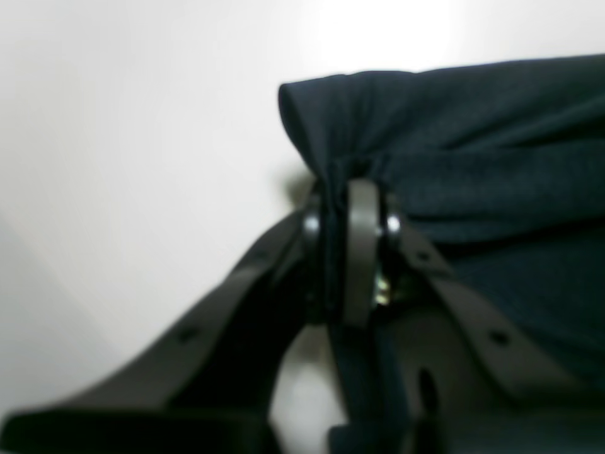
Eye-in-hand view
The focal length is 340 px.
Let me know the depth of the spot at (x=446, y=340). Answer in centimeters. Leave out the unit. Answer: 6.6
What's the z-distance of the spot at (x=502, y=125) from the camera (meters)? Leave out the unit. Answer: 0.127
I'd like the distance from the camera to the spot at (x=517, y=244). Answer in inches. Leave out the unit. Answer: 5.2
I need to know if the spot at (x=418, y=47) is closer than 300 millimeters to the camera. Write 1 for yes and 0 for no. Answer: 1
